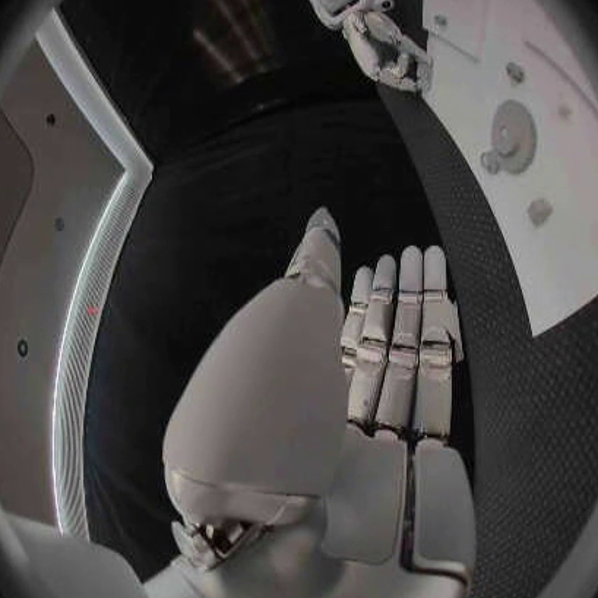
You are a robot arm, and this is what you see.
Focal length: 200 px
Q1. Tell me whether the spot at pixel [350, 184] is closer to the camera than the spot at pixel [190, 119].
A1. Yep.

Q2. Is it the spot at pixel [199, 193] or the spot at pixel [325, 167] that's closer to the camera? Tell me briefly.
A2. Going with the spot at pixel [325, 167].

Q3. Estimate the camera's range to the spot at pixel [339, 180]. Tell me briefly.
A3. 817 mm or so.

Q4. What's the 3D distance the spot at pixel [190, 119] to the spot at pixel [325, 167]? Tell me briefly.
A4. Estimated: 1152 mm.

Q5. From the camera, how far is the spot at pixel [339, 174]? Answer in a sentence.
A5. It's 829 mm away.

